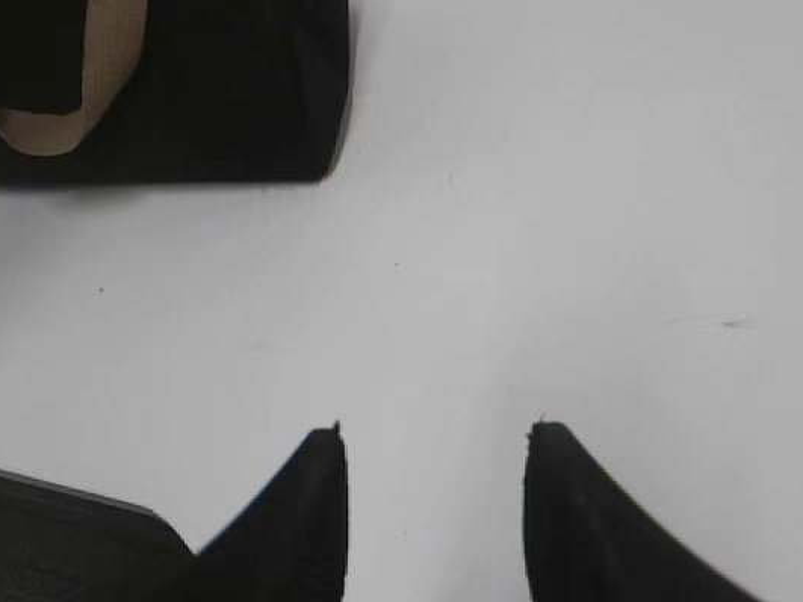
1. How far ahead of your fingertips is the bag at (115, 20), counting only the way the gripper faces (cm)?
Estimated 26.2 cm.
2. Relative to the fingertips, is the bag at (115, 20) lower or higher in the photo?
In the photo, the bag at (115, 20) appears higher than the fingertips.
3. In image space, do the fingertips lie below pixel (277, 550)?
No.
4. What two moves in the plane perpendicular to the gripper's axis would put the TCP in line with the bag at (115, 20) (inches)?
The in-plane displacement from the gripper axis to the bag at (115, 20) amounts to 5.4 in to the left and 2.4 in up.
